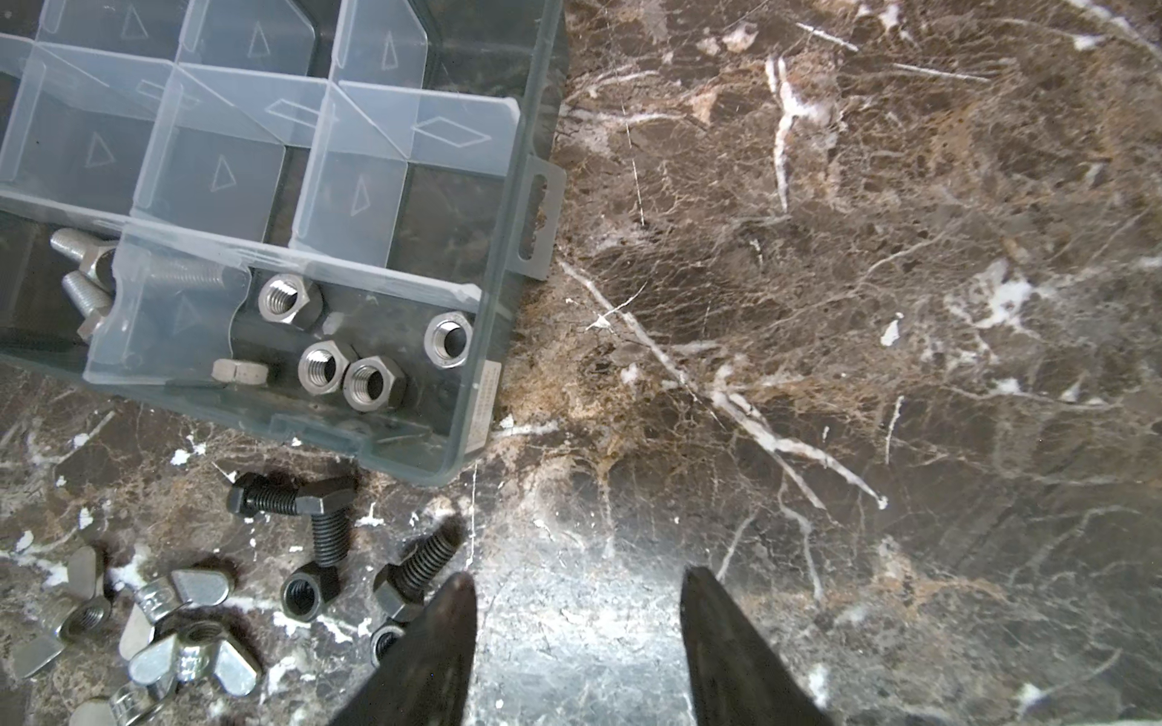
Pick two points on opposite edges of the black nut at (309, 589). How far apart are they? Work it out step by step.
Actual size ~ 2.1 cm
Opposite edges: (292, 573), (326, 605)
Size in the image = sqrt((326 - 292)**2 + (605 - 573)**2) = 47 px
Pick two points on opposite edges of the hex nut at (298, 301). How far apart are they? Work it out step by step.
Actual size ~ 3.0 cm
Opposite edges: (259, 292), (322, 307)
Size in the image = sqrt((322 - 259)**2 + (307 - 292)**2) = 65 px
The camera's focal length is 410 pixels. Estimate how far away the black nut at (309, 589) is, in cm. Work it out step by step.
Depth = focal length * actual size / size in the image = 410 * 2.1 / 47 = 18.3 cm
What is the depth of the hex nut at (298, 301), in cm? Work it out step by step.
Depth = focal length * actual size / size in the image = 410 * 3.0 / 65 = 18.9 cm
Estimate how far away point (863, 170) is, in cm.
18.4
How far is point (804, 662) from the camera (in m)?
0.169
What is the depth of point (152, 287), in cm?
17.1
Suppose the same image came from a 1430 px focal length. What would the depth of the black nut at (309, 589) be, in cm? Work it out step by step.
Depth = focal length * actual size / size in the image = 1430 * 2.1 / 47 = 63.9 cm
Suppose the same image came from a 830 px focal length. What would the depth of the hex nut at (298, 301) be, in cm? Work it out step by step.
Depth = focal length * actual size / size in the image = 830 * 3.0 / 65 = 38.3 cm
